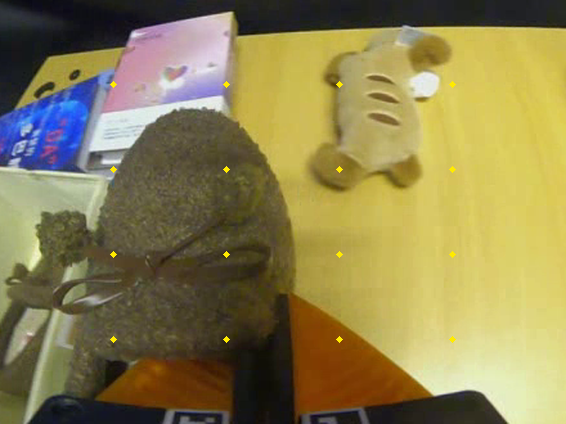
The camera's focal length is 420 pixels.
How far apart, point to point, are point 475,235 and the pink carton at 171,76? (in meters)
~0.399 m
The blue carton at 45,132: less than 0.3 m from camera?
No
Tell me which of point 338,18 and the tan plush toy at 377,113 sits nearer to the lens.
The tan plush toy at 377,113
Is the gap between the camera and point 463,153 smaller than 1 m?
Yes
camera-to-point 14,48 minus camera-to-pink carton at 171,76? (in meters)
~0.249 m
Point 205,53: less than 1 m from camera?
Yes
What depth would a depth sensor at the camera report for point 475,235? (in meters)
~0.408 m
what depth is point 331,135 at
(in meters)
~0.502 m
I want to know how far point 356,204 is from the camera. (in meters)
~0.455 m
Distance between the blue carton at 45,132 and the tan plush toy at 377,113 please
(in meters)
~0.429 m
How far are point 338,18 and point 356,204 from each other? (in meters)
~0.392 m
